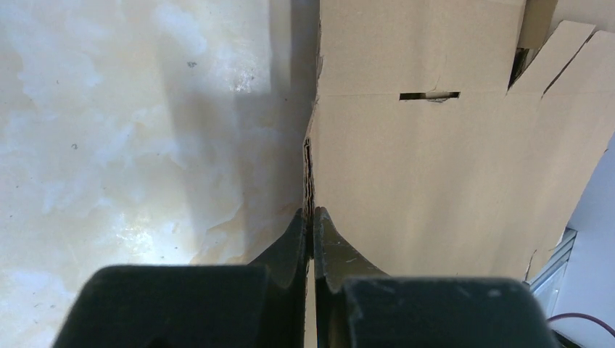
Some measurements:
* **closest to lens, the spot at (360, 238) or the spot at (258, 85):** spot at (258, 85)
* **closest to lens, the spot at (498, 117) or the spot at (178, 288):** spot at (178, 288)
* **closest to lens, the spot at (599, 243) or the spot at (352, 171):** spot at (352, 171)
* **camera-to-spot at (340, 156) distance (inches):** 7.8
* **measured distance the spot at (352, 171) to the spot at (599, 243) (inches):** 28.5
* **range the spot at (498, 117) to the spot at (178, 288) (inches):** 11.7
